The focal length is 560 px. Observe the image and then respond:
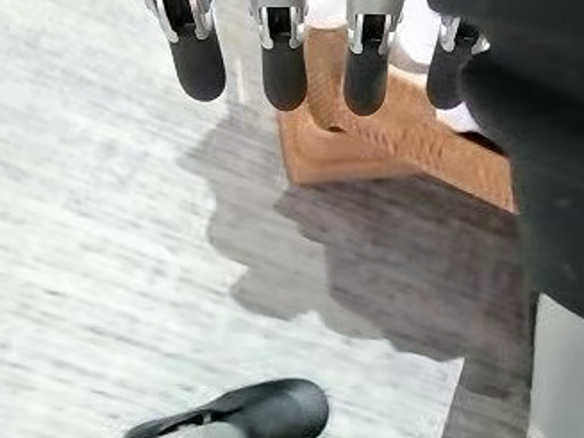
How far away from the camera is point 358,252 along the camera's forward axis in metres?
0.590

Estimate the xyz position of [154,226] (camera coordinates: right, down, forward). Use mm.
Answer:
(-137, 7, 561)

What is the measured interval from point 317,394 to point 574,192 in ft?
1.608

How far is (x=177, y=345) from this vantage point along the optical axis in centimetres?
53.6

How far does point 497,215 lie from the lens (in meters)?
0.630

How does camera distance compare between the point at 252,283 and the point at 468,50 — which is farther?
the point at 252,283

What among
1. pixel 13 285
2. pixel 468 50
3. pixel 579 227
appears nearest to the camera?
pixel 579 227

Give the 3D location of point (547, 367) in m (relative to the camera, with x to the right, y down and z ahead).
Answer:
(0.041, 0.024, 0.089)

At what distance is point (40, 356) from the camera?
20.27 inches

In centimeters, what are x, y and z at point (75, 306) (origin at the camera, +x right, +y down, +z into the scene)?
(-20.1, 8.2, 53.0)

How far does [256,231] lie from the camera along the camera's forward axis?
577mm

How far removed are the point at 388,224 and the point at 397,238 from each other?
1.8cm

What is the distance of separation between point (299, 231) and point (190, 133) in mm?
155

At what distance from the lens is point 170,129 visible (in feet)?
1.935

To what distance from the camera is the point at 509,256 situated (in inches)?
24.37

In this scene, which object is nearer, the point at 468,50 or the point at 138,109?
the point at 468,50

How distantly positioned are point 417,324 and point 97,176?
0.359 meters

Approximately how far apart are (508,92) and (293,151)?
49.4cm

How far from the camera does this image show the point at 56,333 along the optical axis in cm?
52.2

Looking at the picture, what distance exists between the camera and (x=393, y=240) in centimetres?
60.0

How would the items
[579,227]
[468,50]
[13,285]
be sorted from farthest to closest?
[13,285] > [468,50] > [579,227]

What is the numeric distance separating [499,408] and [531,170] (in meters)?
0.570

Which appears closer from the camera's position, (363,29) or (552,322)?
(552,322)
